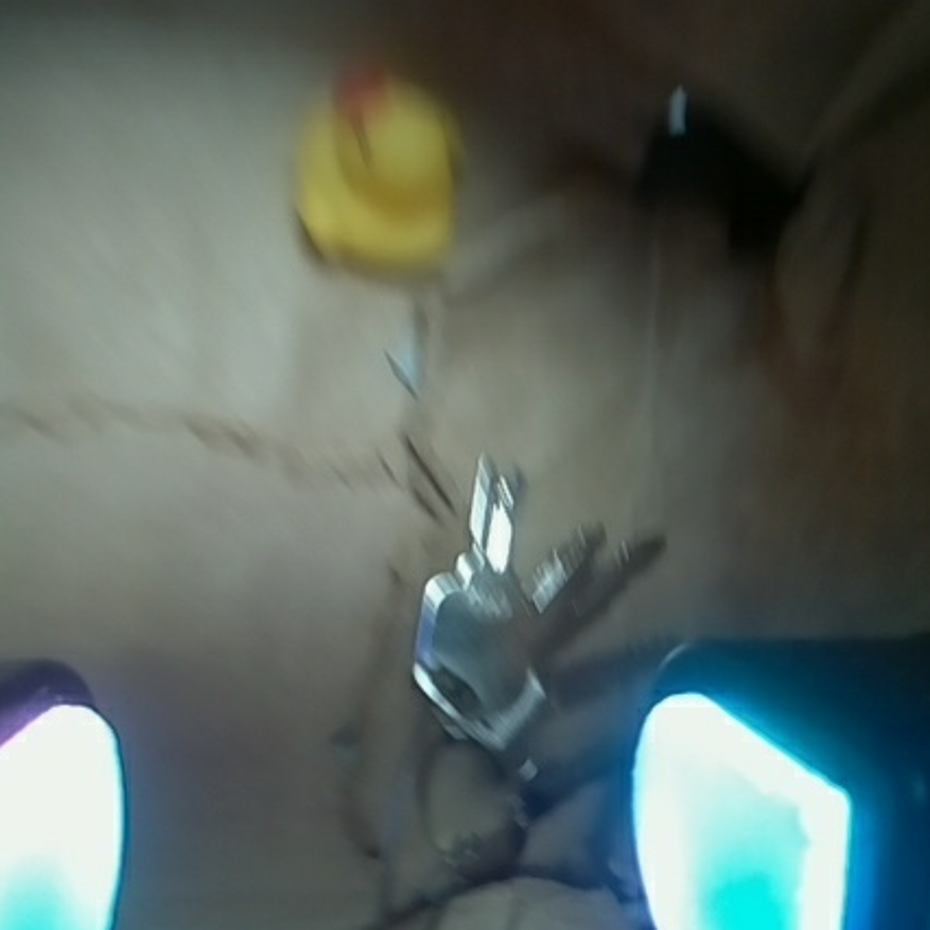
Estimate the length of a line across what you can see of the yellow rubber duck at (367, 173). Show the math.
Actual span ≈ 2.9 cm
Endpoints: (295, 169), (454, 178)
Span in the image = sqrt((454 - 295)^2 + (178 - 169)^2) = 159 px
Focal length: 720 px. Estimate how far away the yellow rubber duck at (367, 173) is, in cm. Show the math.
Distance = focal length * actual span / span in the image = 720 * 2.9 / 159 = 13.1 cm
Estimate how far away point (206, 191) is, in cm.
13.5
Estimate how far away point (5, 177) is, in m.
0.125
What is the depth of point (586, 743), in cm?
15.0
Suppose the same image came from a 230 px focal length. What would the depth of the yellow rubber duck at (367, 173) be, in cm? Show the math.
Distance = focal length * actual span / span in the image = 230 * 2.9 / 159 = 4.2 cm
